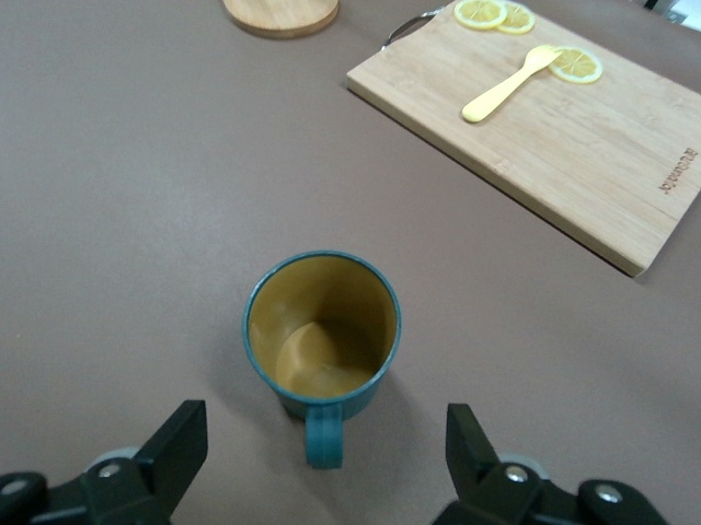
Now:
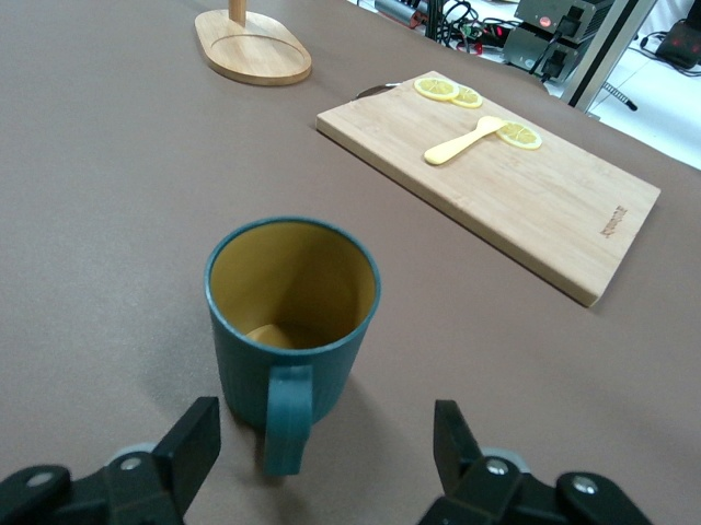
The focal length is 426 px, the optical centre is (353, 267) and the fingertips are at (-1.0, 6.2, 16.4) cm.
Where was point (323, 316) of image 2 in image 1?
[358, 317]
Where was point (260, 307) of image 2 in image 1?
[300, 313]
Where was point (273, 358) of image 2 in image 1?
[307, 403]
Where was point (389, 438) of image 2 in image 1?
[423, 425]
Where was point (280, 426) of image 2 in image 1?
[316, 453]
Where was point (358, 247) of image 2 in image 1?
[377, 275]
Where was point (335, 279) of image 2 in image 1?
[364, 295]
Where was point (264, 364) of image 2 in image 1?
[301, 403]
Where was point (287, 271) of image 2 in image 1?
[320, 287]
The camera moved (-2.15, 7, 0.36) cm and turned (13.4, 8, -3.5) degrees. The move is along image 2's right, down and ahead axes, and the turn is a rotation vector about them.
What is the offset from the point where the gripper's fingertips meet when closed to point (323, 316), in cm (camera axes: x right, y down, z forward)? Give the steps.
In image 1: (358, 317)
Lens distortion: small
Corrected for the turn = (358, 317) rotated by (-13.4, -8, 3.5) degrees = (290, 422)
Disparity in y = 422 - 316 = 106 px
Pixels from centre = 422 - 267 = 155 px
Depth = (focal length * move down - pixels from centre * move ahead) / disparity = (426 * 7 - 155 * 0.36) / 106 = (2982 - 55.8) / 106 = 2926.2 / 106 = 27.6 cm
Right of the camera = (x - centre x) * depth / focal length = (323 - 353) * 27.6 / 426 = -1.9 cm
Down from the camera = (y - centre y) * depth / focal length = (316 - 267) * 27.6 / 426 = 3.2 cm
From the fingertips = (right, down, depth) - fingertips = (-1.9, 3.2, 27.6) - (-1.0, 6.2, 16.4) = (-0.9, -3.0, 11.2) cm
Would the fingertips close on that exact spot? no
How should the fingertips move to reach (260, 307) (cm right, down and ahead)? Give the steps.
In image 1: (300, 313)
Lens distortion: small
Corrected for the turn = (300, 313) rotated by (-13.4, -8, 3.5) degrees = (227, 416)
Disparity in y = 416 - 307 = 109 px
Pixels from centre = 416 - 267 = 149 px
Depth = (focal length * move down - pixels from centre * move ahead) / disparity = (426 * 7 - 149 * 0.36) / 109 = (2982 - 53.64) / 109 = 2928.36 / 109 = 26.9 cm
Right of the camera = (x - centre x) * depth / focal length = (260 - 353) * 26.9 / 426 = -5.9 cm
Down from the camera = (y - centre y) * depth / focal length = (307 - 267) * 26.9 / 426 = 2.5 cm
From the fingertips = (right, down, depth) - fingertips = (-5.9, 2.5, 26.9) - (-1.0, 6.2, 16.4) = (-4.9, -3.7, 10.5) cm
Would the fingertips close on that exact spot? no
